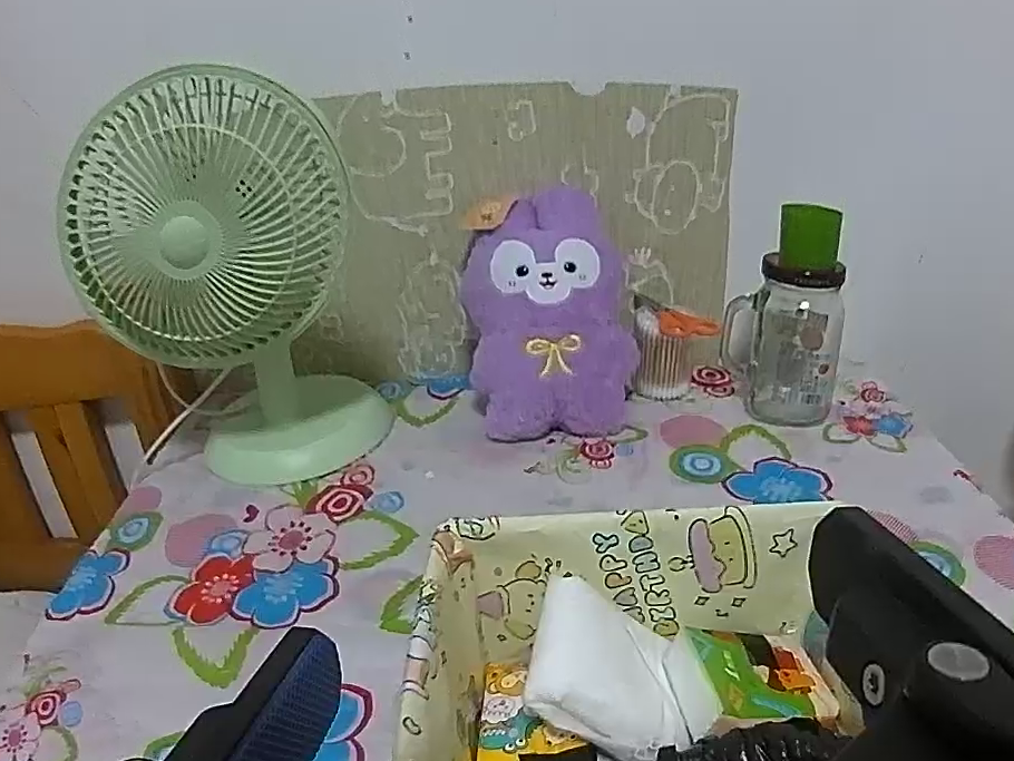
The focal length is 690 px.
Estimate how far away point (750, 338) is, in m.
0.606
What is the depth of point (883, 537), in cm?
9.3
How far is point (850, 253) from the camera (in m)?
0.664
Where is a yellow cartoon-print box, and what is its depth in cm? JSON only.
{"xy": [729, 569], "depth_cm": 31.9}
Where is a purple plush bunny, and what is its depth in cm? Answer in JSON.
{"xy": [555, 358], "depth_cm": 53.8}
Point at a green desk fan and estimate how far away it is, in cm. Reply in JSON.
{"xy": [202, 202], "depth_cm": 35.2}
